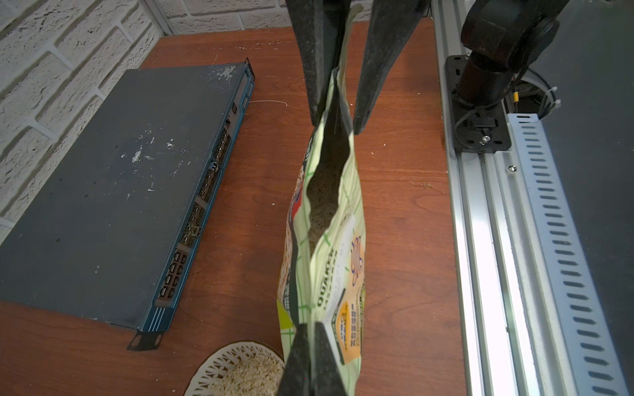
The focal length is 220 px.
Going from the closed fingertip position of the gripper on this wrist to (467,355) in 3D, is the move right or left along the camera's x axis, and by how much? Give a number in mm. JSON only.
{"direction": "right", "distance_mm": 160}

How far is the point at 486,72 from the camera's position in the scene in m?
0.296

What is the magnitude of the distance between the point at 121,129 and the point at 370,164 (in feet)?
1.441

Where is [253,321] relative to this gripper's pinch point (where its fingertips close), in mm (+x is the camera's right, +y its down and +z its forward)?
(-72, 84, 176)

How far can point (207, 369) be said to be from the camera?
217mm

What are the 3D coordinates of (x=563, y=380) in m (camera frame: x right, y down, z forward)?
(0.238, 0.156, 0.210)

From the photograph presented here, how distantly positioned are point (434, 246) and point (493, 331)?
96 mm

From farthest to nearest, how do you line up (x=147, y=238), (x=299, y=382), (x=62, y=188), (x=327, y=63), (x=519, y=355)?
1. (x=62, y=188)
2. (x=147, y=238)
3. (x=519, y=355)
4. (x=327, y=63)
5. (x=299, y=382)

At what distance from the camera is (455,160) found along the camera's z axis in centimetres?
32.3

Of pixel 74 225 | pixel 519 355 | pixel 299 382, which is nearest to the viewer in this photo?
pixel 299 382

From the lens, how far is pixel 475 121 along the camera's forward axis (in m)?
0.326

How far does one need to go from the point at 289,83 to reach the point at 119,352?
0.482m

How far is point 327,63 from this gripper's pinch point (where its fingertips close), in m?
0.113

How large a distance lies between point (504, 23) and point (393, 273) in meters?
0.292

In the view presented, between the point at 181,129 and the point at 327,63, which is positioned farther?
the point at 181,129

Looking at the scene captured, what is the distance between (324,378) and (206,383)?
0.221 m

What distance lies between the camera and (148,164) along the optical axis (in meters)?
0.349

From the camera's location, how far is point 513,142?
321 millimetres

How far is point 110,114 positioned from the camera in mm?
419

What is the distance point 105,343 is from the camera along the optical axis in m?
0.286

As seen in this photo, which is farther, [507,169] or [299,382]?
[507,169]

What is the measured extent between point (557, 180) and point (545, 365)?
214mm

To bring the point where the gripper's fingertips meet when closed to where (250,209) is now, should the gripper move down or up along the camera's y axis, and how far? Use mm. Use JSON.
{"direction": "up", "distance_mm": 43}

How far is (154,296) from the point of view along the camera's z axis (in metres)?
0.259

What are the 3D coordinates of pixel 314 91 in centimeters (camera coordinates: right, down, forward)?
(0.1, -4.9, 10.4)

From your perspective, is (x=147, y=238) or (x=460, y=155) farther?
(x=460, y=155)

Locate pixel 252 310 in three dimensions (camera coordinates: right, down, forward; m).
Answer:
(-0.074, 0.124, 0.277)
